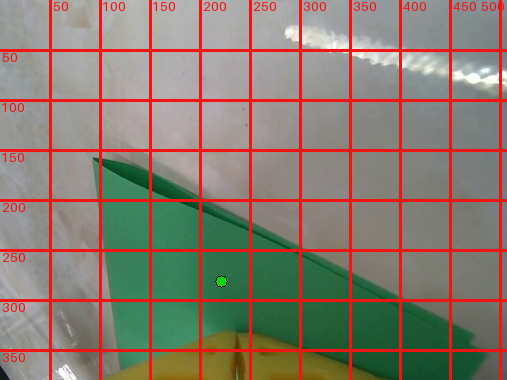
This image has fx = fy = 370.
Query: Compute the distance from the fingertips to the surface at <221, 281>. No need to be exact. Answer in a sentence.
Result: Distance is 21 mm.
